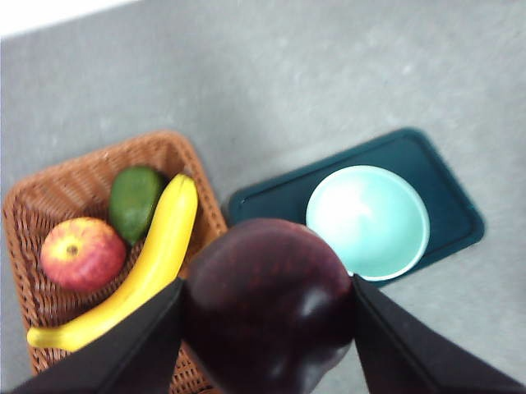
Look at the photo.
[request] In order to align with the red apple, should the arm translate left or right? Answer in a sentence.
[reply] Relative to the end effector, the red apple falls on the left.
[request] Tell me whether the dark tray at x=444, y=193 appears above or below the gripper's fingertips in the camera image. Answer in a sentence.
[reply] The dark tray at x=444, y=193 appears above the gripper's fingertips in the camera image.
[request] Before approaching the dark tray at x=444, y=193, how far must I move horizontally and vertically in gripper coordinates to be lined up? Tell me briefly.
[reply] Move 21.0 centimeters to the right and 8.2 centimeters down.
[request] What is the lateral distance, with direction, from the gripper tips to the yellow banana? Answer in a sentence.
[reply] Relative to the jaws, the side-to-side position of the yellow banana is 12.4 centimeters to the left.
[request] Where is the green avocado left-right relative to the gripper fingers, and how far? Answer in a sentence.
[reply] Relative to the jaws, the side-to-side position of the green avocado is 13.7 centimeters to the left.
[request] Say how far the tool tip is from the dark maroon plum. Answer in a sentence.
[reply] Measured at the fingertips, my distance to the dark maroon plum is 2.7 centimeters.
